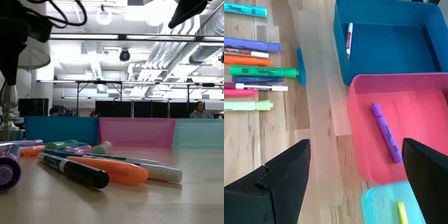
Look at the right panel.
* **EE-frame delta to the yellow marker near <402, 213>:** right by 10 centimetres, then down by 23 centimetres, then forward by 17 centimetres
* **the pink tray near <423, 118> from gripper fingertips:** 36 centimetres
* **the blue tray near <392, 47> L-R distance from jaws:** right by 11 centimetres
* **the blue tray near <392, 47> up/down offset (gripper frame):** up by 3 centimetres
* **end effector approach offset of the blue tray near <392, 47>:** 41 centimetres
